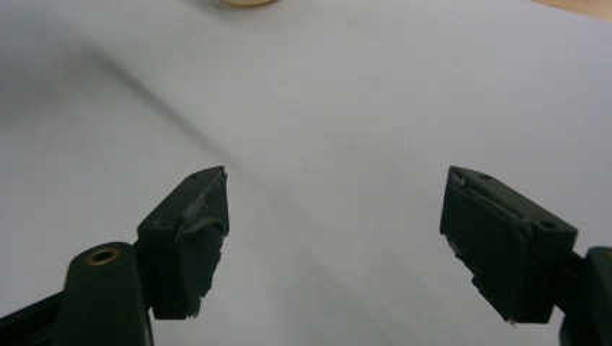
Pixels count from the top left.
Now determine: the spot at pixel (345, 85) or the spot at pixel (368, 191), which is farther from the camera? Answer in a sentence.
The spot at pixel (345, 85) lies farther out.
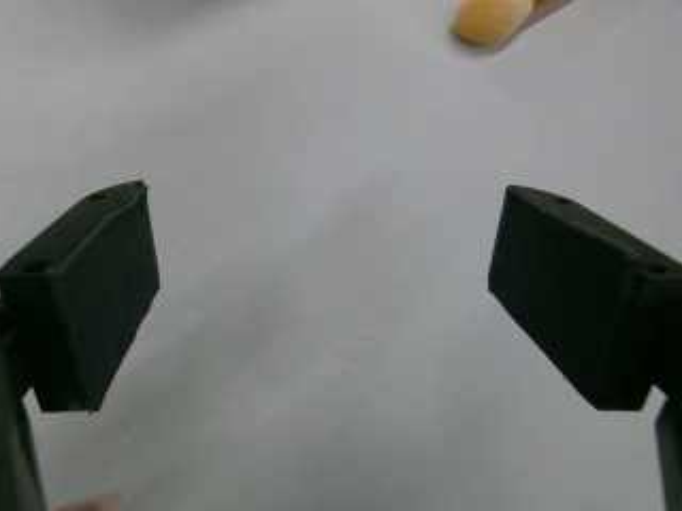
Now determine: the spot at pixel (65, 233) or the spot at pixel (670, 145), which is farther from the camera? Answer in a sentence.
The spot at pixel (670, 145) lies farther out.
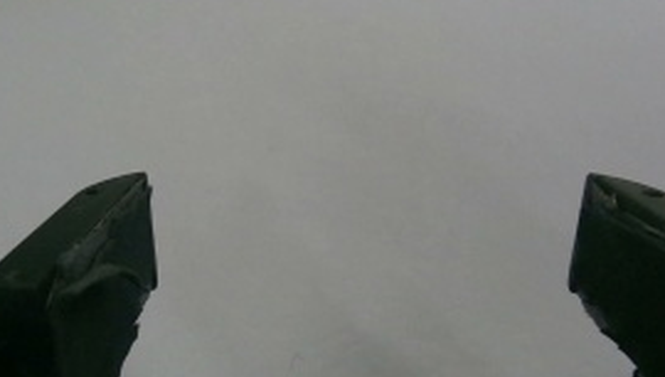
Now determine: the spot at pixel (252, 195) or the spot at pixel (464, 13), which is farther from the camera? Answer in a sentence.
The spot at pixel (464, 13) lies farther out.
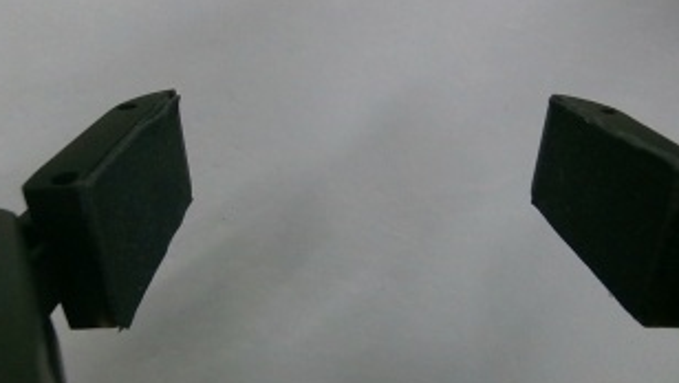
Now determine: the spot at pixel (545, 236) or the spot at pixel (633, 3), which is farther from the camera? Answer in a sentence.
The spot at pixel (633, 3) lies farther out.
